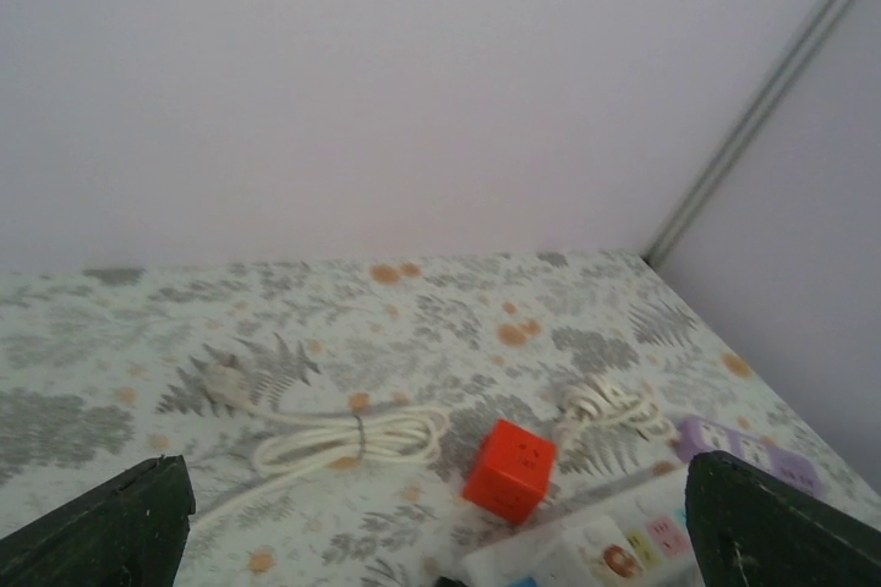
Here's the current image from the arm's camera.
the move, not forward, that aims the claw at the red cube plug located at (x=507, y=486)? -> Right: 0.065 meters and down: 0.269 meters.
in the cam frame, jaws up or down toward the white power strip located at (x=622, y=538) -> Down.
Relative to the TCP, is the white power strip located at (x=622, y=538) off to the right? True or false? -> True.
